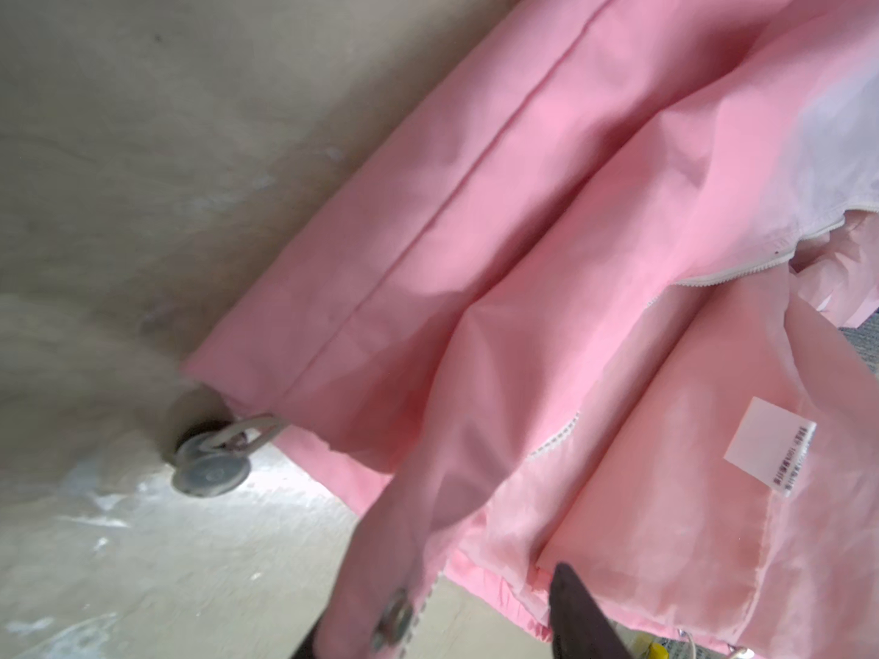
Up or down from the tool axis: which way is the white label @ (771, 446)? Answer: down
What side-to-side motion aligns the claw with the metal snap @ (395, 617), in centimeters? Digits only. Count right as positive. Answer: -1.2
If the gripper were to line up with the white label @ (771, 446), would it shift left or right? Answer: right
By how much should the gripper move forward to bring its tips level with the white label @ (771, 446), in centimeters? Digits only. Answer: 9.2
